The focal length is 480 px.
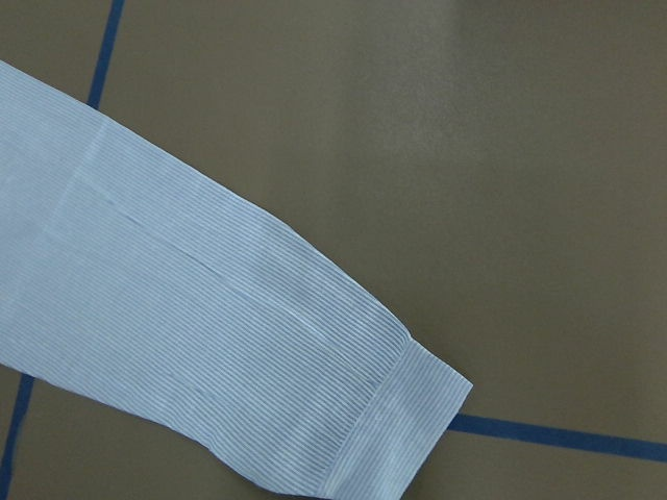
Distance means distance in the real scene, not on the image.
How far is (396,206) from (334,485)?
17.0 cm

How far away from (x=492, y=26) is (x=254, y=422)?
297 millimetres

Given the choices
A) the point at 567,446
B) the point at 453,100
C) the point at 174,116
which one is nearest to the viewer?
the point at 567,446

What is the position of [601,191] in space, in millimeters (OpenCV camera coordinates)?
(163, -35, 294)

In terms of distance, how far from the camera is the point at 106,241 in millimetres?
325

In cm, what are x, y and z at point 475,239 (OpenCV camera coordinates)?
(8.7, -0.6, 29.7)

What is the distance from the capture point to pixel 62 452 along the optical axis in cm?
30.3

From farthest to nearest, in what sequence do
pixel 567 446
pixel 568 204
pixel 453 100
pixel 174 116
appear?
1. pixel 174 116
2. pixel 453 100
3. pixel 568 204
4. pixel 567 446

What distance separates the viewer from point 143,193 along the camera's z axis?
328mm

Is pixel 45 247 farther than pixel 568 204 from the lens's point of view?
Yes

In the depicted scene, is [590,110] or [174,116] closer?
[590,110]

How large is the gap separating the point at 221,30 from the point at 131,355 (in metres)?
0.232

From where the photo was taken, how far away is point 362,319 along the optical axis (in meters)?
0.295

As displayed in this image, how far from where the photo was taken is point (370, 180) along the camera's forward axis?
1.022 feet

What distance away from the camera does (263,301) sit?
304mm

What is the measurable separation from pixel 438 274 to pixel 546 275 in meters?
0.064

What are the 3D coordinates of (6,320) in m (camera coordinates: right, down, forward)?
(-0.220, 0.048, 0.322)

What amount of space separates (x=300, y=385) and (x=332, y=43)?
0.230 meters

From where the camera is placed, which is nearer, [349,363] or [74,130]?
[349,363]

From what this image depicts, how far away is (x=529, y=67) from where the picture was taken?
313mm

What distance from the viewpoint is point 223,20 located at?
0.345 metres

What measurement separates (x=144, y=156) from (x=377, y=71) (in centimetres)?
17.0

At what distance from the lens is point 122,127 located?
0.338 metres
